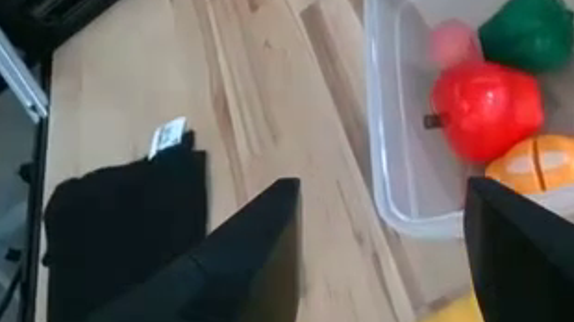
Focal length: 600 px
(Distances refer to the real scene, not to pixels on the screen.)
pixel x=536, y=58 ↔ pixel x=373, y=87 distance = 99 mm.
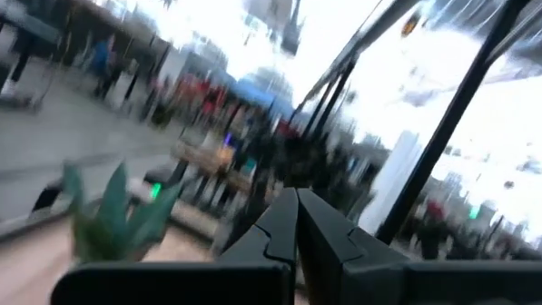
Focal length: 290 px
pixel x=44, y=246 ↔ pixel x=275, y=24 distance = 3898 mm.
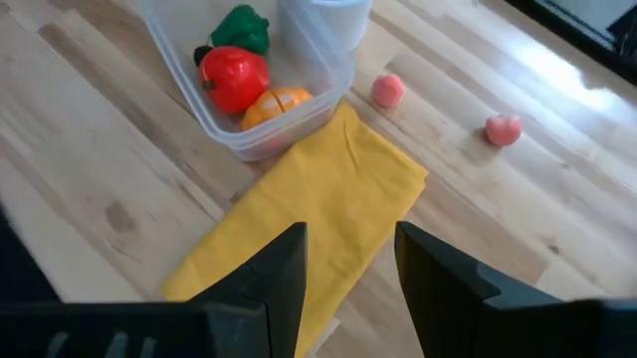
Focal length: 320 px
pixel x=188, y=193 ↔ pixel x=128, y=151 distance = 72 mm.
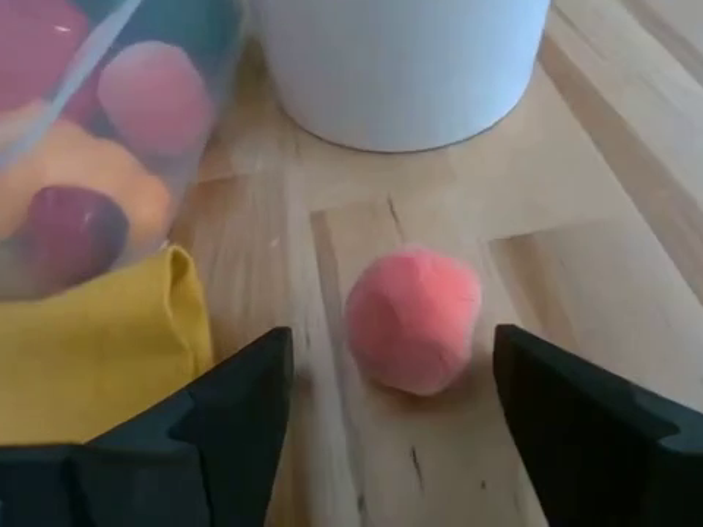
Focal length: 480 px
pixel x=475, y=305 ↔ pixel x=478, y=245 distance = 33 mm.
